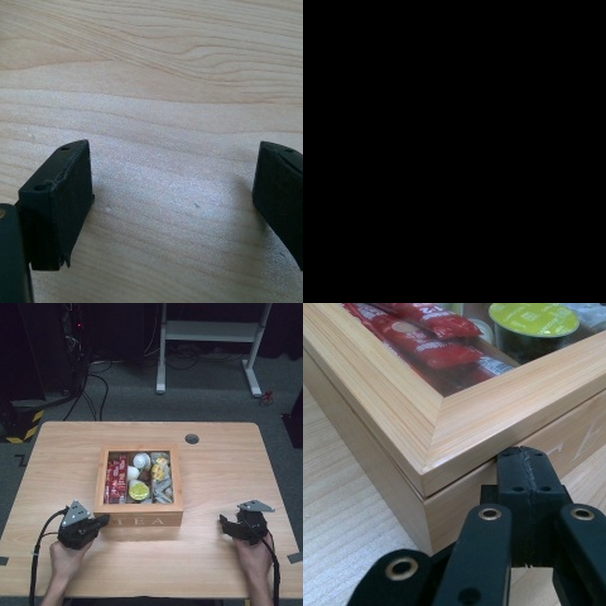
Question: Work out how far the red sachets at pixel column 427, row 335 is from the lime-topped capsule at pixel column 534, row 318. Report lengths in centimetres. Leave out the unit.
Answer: 6.3

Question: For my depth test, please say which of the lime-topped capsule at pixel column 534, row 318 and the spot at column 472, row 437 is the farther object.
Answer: lime-topped capsule at pixel column 534, row 318

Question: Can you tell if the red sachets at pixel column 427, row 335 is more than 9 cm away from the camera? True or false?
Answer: True.

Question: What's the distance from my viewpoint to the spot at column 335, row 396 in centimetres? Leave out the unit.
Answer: 13.4

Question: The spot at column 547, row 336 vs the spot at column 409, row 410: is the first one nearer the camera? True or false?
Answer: False.

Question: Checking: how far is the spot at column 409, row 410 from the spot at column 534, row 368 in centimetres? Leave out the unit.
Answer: 5.4

